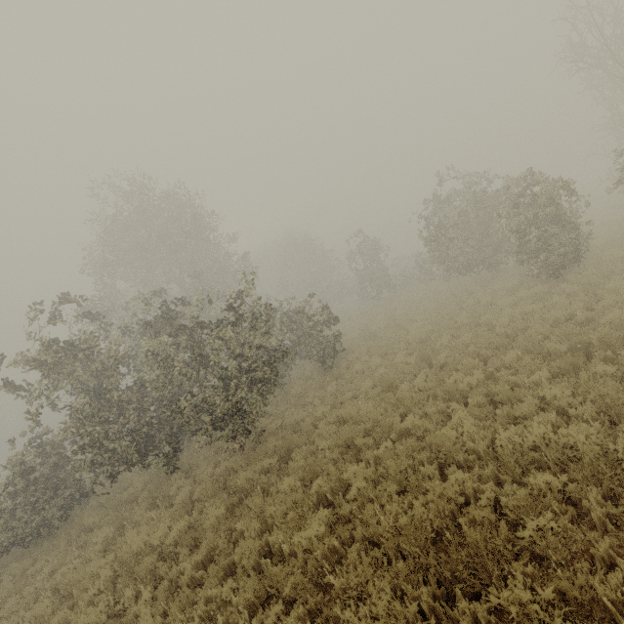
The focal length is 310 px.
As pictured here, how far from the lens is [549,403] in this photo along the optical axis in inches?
253

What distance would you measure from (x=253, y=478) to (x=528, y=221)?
47.8 ft

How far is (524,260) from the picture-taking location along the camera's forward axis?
13661 mm

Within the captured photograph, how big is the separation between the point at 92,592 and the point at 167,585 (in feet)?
8.10

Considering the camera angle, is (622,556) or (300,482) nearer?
(622,556)

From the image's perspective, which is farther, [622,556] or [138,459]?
[138,459]

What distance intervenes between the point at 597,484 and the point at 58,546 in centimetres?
1413

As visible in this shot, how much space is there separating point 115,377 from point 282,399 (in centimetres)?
674

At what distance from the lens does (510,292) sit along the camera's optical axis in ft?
47.3

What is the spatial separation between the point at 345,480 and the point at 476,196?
18398mm

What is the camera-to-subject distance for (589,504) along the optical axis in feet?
13.8

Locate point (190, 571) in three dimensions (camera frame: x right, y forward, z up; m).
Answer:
(-2.44, 6.32, -5.25)

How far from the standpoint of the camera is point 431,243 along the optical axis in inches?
769

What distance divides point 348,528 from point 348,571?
96 centimetres

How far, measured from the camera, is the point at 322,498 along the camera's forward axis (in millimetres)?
6903

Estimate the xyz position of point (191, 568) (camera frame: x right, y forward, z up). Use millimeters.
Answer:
(-2497, 6510, -5345)

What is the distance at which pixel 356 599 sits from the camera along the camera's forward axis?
4.38m

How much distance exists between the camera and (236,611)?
16.7 ft

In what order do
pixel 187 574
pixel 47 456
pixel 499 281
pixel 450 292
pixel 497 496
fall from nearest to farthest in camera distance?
pixel 497 496, pixel 187 574, pixel 47 456, pixel 499 281, pixel 450 292

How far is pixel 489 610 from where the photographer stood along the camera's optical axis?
3662 millimetres

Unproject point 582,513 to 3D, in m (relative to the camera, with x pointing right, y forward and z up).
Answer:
(3.76, 4.34, -2.80)

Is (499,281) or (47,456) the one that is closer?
(47,456)

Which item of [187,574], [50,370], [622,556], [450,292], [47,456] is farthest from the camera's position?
[450,292]
